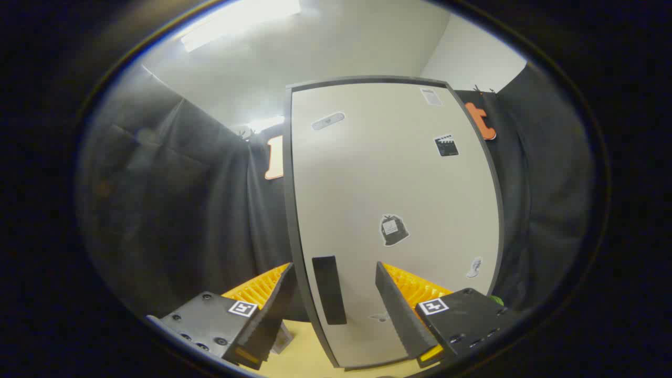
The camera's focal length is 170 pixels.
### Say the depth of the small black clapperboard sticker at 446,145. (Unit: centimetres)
Approx. 23.6cm.

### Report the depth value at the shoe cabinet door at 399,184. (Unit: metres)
Approx. 0.231m.

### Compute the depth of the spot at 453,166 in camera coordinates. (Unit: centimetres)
Approx. 22.9cm.

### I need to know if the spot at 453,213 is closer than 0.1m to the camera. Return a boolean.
False

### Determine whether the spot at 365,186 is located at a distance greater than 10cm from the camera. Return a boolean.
True

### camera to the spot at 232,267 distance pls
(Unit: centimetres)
Approx. 69.6cm.

